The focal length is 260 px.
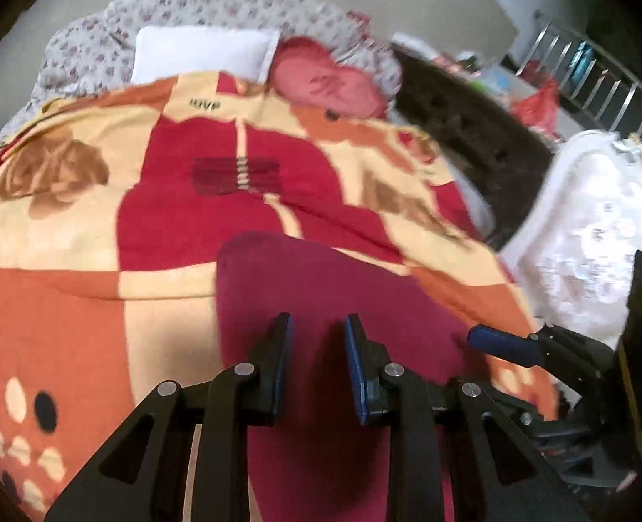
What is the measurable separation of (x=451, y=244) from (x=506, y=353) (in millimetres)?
228

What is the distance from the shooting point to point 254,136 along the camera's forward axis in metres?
0.33

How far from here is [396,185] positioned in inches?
16.39

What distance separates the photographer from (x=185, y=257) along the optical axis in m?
0.16

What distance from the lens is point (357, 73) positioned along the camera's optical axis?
681 mm

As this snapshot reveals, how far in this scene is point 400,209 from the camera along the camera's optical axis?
0.38m

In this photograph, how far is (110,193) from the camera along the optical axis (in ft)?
0.55

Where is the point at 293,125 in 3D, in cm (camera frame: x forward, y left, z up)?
(40.5, 4.8, 23.9)

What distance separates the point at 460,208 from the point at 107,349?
626 millimetres

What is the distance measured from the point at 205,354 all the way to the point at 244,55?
733 millimetres

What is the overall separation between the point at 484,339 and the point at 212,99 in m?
0.47

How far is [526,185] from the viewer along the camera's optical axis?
65.5cm

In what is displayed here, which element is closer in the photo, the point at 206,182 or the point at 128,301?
the point at 128,301

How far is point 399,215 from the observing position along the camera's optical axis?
376 mm

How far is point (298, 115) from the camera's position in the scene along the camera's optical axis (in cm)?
43.8

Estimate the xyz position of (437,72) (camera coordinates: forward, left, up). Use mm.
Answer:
(821, -521, 837)

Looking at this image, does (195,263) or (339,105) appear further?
(339,105)

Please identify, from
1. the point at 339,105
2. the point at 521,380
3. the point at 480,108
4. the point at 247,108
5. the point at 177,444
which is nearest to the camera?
the point at 177,444

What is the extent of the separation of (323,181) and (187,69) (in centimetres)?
52.9

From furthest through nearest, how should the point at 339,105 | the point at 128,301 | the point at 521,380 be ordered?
1. the point at 339,105
2. the point at 521,380
3. the point at 128,301

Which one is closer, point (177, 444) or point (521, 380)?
point (177, 444)

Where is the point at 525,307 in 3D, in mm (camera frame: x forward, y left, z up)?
(352, -374, -85)

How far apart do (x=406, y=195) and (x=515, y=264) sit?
0.34m
